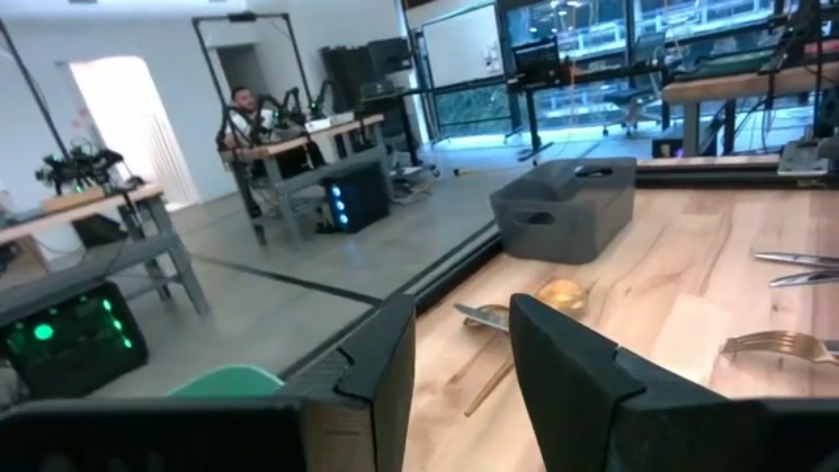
To get the gold fork at (800, 345) out of the picture by the shortest sideways route, do I slide it right or left?
[A] right
[B] left
[A]
Suppose the gold fork at (800, 345) is dragged straight away from the knife at (479, 315). Which way does it move in the camera's view, right or left?
[A] left
[B] right
[B]
Starting from the middle of the photo, should the arm slide right or left to avoid the dark grey bin at (564, 207)?
[A] left
[B] right
[A]
